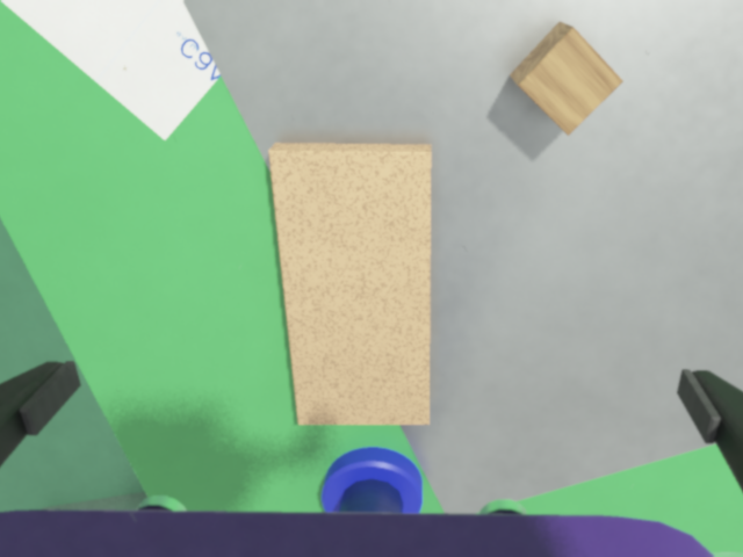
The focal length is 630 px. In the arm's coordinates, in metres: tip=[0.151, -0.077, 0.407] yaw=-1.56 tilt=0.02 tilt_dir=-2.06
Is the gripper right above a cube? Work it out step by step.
Cube: at (565, 77)
Where the gripper would land: (416, 80)
Error right in the image: about 0.091 m
Error up in the image: about 0.010 m
Image right, in the arm's axes = (cos(yaw), sin(yaw)) = (cos(-1.56), sin(-1.56)) = (0.011, -1.000)
Image up, in the arm's axes = (-sin(yaw), cos(yaw)) = (1.000, 0.011)
Move = error right * image right + error up * image up = 0.091 * (0.011, -1.000) + 0.010 * (1.000, 0.011) = (0.011, -0.091) m
Goal = tip + move = (0.151, -0.077) + (0.011, -0.091) = (0.162, -0.168) m
Distance to move = sqrt(0.011^2 + (-0.091)^2) = 0.092 m
Lined up (within 0.02 m)? 0.092 >= 0.02, so no
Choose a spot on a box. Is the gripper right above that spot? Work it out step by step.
Box: at (355, 279)
Where the gripper would land: (416, 80)
Error right in the image: about -0.043 m
Error up in the image: about -0.138 m
Image right, in the arm's axes = (cos(yaw), sin(yaw)) = (cos(-1.56), sin(-1.56)) = (0.011, -1.000)
Image up, in the arm's axes = (-sin(yaw), cos(yaw)) = (1.000, 0.011)
Move = error right * image right + error up * image up = -0.043 * (0.011, -1.000) + (-0.138) * (1.000, 0.011) = (-0.138, 0.041) m
Goal = tip + move = (0.151, -0.077) + (-0.138, 0.041) = (0.013, -0.036) m
Distance to move = sqrt((-0.138)^2 + 0.041^2) = 0.144 m
Lined up (within 0.02 m)? 0.144 >= 0.02, so no
